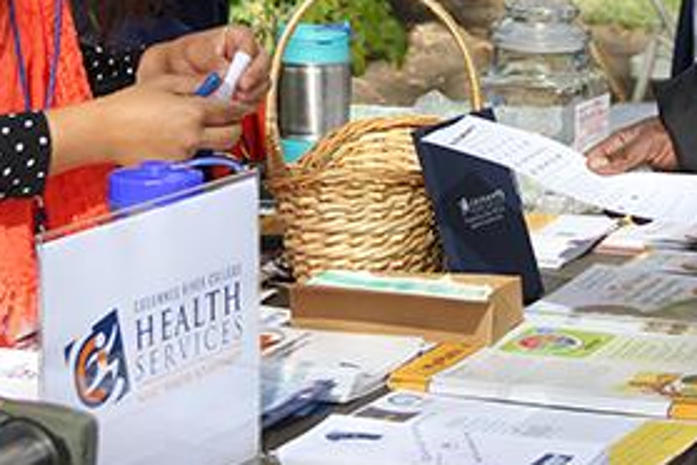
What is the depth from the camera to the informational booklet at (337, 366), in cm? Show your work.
Edge pixels: (263, 351), (407, 362)
Real size across the view ≈ 15.8 cm
Size in pixels = √((407 − 263)² + (362 − 351)²) = 144 px
Focal length ≈ 2110 px
Distance from the camera = focal length × real size / size in pixels = 2110 × 15.8 / 144 = 231.5 cm
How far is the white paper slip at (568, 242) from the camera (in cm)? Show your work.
Edge pixels: (530, 227), (618, 225)
Real size across the view ≈ 12.7 cm
Size in pixels = √((618 − 530)² + (227 − 225)²) = 88 px
Distance from the camera = focal length × real size / size in pixels = 2110 × 12.7 / 88 = 304.5 cm
